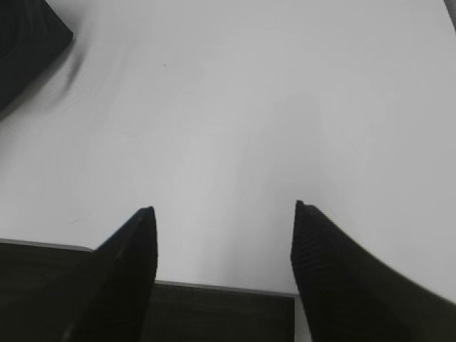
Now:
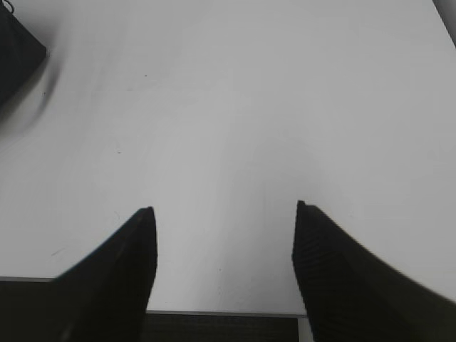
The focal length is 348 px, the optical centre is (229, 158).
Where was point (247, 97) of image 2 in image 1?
[261, 91]
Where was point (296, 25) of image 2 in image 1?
[313, 24]
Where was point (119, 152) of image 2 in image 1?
[137, 135]
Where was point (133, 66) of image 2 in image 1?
[154, 55]
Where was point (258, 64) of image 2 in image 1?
[273, 60]
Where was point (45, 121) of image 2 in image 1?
[69, 102]
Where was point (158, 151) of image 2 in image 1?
[173, 136]
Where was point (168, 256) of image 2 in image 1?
[178, 233]
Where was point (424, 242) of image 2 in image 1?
[419, 237]
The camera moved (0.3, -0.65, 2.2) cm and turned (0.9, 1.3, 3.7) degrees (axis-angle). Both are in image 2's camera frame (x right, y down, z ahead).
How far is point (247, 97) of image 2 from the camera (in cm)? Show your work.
Match in image 1: (261, 91)
Lens distortion: small
Corrected for the turn = (261, 91) rotated by (-0.9, -1.3, -3.7) degrees = (249, 95)
Parallax in x = 249 - 247 = 2 px, too small to triangulate
Estimated depth ≈ 44.1 cm
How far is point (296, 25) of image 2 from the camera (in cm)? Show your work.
Match in image 1: (313, 24)
Lens distortion: small
Corrected for the turn = (313, 24) rotated by (-0.9, -1.3, -3.7) degrees = (296, 26)
Parallax in y = 26 - 25 = 1 px, too small to triangulate
Estimated depth ≈ 51.6 cm
